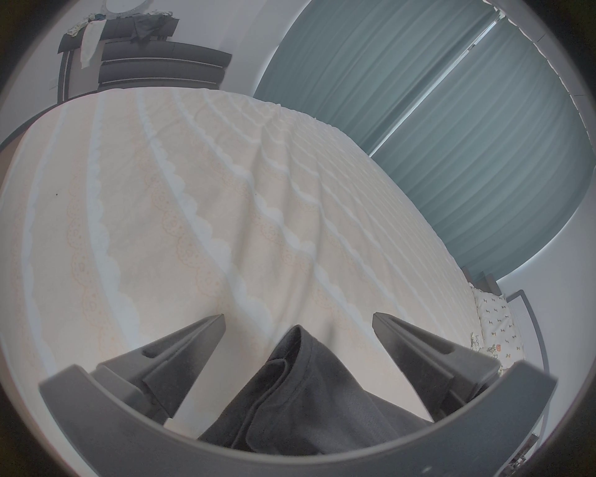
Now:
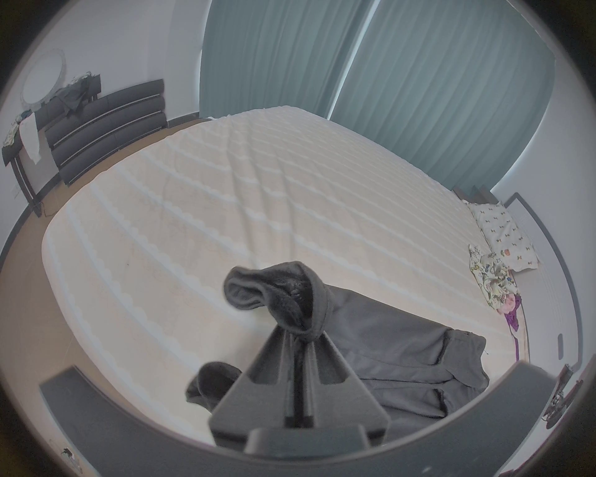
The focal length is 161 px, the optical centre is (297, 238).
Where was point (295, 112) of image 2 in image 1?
[342, 136]
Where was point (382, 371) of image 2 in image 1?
out of view
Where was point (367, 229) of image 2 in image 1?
[399, 289]
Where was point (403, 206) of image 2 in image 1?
[430, 273]
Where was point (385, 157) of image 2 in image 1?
[415, 214]
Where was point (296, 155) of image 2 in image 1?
[337, 170]
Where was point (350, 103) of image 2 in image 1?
[395, 151]
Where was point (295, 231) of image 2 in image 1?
[317, 258]
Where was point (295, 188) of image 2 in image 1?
[330, 202]
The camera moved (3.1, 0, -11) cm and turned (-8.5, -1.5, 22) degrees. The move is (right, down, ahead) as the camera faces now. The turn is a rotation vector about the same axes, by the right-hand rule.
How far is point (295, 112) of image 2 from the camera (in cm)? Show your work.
Same point in image 1: (342, 136)
Lens distortion: too large to triangulate
Depth by eye ≈ 86.2 cm
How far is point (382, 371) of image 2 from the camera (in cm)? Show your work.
Same point in image 1: out of view, so can't triangulate
Depth by eye ≈ 16.6 cm
